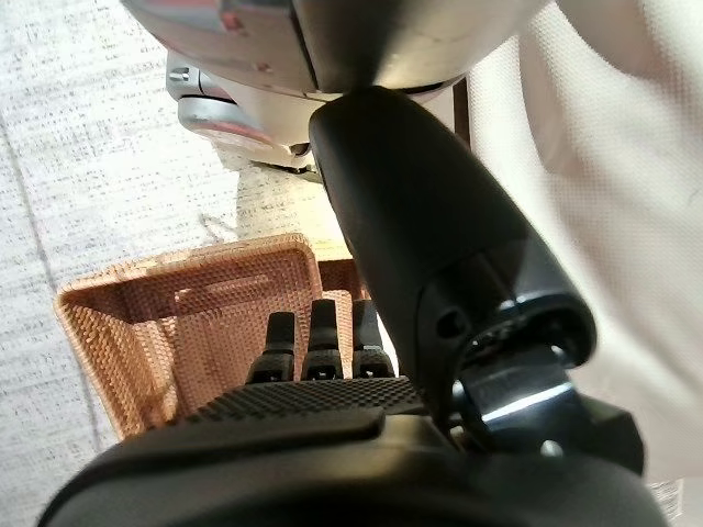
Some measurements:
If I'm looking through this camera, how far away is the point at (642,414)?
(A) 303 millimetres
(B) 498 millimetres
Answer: A
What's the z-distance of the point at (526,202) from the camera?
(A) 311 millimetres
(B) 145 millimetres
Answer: A
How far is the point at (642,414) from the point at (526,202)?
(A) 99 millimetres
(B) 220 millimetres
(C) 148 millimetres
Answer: B
